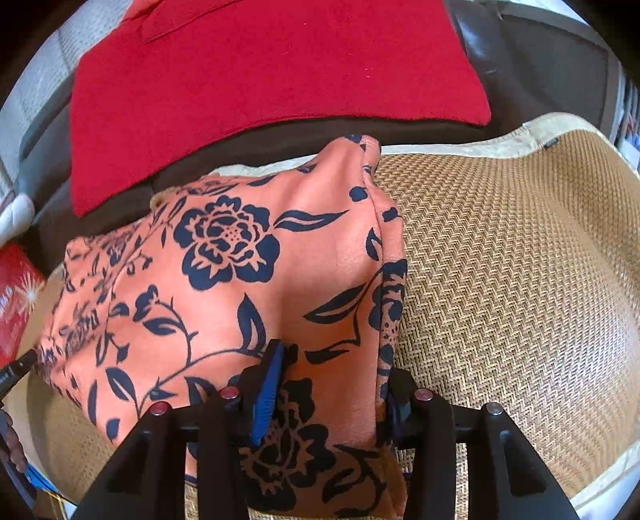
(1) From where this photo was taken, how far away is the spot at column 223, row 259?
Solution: Approximately 12.9 cm.
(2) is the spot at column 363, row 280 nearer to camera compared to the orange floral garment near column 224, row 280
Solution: yes
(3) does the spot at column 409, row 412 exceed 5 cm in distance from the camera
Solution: yes
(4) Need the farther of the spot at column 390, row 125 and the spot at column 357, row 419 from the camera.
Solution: The spot at column 390, row 125 lies farther out.
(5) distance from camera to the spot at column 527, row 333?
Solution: I'd estimate 12.0 cm.
